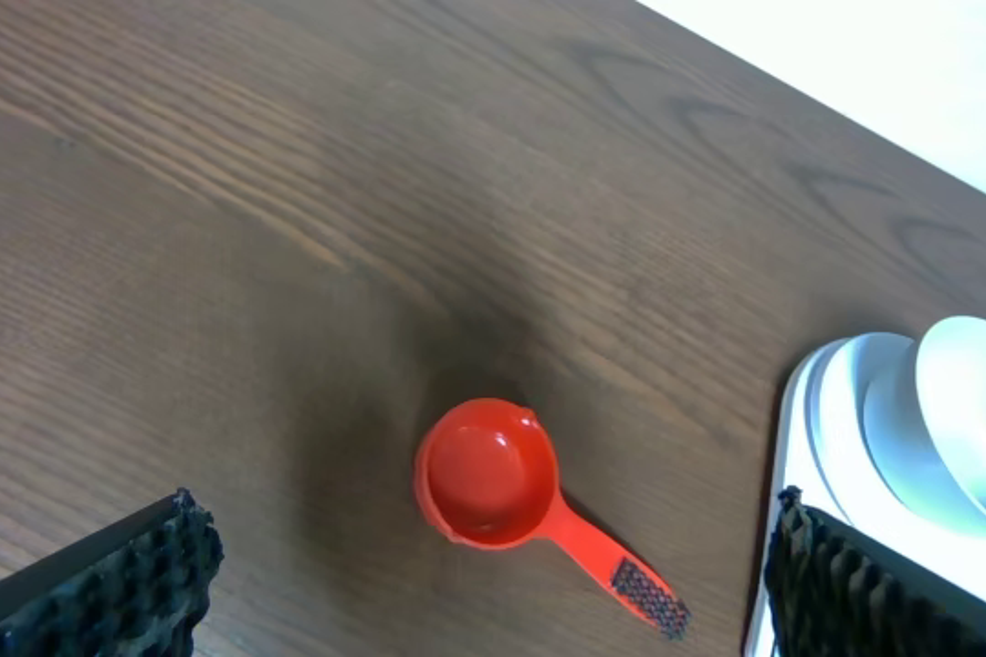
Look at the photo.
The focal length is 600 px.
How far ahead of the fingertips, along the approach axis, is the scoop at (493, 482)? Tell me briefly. Approximately 15.0 cm.
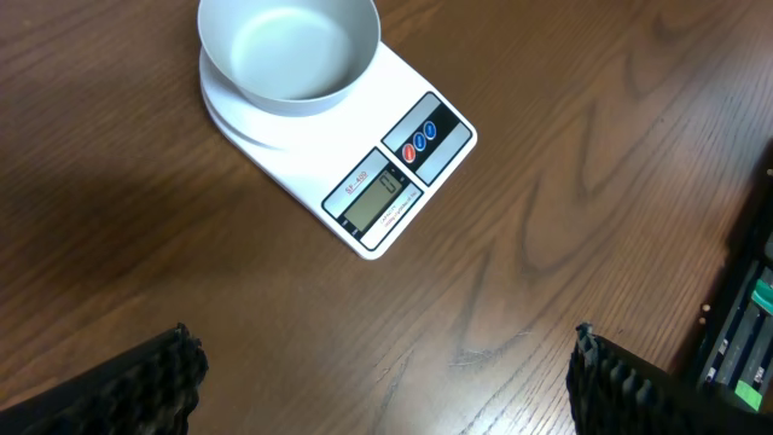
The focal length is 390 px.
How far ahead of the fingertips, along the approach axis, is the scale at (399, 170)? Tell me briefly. Approximately 23.5 cm.
